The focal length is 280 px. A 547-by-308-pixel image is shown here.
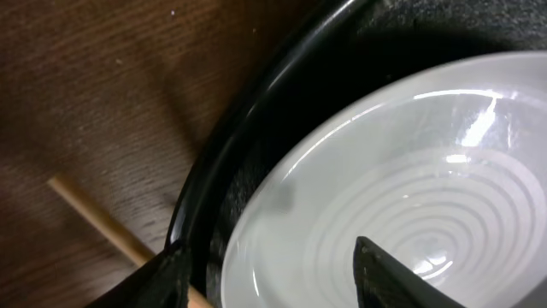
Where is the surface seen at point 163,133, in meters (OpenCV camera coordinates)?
(-0.043, -0.008, 0.109)

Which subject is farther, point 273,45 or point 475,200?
point 475,200

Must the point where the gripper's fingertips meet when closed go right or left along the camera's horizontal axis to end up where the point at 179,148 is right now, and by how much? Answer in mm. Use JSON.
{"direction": "left", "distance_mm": 37}

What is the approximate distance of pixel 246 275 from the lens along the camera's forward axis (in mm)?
131

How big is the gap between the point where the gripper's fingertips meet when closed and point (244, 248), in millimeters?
32

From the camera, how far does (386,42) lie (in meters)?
0.094

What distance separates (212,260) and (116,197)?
50mm

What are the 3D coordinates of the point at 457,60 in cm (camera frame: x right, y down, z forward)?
(6.5, -3.3, 9.7)

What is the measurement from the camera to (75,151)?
110 millimetres

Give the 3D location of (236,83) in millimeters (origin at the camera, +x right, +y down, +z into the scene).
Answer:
(-14, -26, 102)

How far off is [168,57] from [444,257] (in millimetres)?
155

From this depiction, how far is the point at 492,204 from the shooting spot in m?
0.125

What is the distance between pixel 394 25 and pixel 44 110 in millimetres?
130

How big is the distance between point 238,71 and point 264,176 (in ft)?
0.135

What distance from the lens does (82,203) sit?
0.118m

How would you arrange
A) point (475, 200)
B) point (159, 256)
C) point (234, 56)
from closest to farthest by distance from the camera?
1. point (159, 256)
2. point (234, 56)
3. point (475, 200)

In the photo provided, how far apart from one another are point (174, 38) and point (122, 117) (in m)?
0.037

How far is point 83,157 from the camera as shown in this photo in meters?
0.111

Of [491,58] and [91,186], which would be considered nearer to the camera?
[491,58]

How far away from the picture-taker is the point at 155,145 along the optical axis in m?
0.110

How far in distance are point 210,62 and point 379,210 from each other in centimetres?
9.3

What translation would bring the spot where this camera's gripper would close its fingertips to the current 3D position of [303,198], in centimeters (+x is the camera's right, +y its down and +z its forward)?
(1.3, -1.5, 2.2)

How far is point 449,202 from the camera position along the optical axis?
12.3 centimetres

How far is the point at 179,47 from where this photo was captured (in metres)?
0.096

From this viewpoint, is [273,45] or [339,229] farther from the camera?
[339,229]

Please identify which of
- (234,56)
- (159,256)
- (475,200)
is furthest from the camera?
(475,200)

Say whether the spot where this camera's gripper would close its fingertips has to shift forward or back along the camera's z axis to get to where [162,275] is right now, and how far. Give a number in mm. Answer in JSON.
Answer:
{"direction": "back", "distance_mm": 23}
